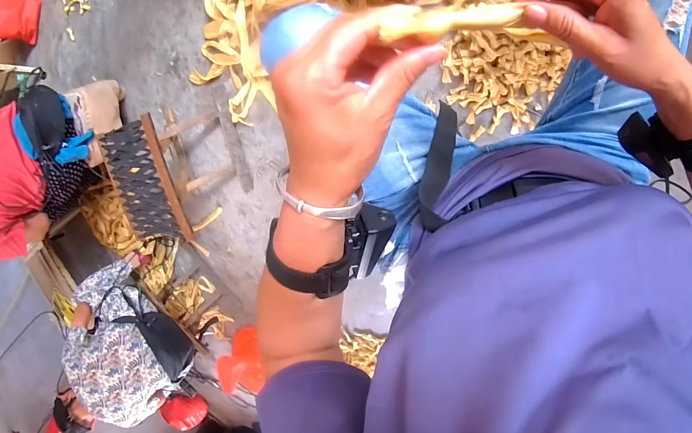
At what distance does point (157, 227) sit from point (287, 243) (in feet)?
2.618

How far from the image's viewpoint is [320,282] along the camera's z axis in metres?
0.266

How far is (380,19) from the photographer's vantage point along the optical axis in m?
0.159

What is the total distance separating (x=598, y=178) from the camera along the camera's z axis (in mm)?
293

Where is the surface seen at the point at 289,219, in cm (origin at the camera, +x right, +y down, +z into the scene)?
(-3.7, 0.2, 23.1)

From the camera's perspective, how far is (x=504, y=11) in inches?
6.58

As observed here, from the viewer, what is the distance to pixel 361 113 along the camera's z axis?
0.179 meters

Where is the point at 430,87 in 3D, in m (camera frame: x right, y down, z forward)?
(0.187, -0.291, 0.745)

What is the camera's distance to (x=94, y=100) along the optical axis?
0.901 meters

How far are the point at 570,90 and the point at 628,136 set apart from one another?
0.161 m

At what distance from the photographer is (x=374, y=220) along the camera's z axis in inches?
11.50

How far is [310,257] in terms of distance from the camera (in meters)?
0.246

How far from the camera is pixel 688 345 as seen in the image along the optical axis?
112 mm

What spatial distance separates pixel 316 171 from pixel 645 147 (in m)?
0.263

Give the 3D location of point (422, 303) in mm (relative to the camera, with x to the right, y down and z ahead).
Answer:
(46, 54, 210)
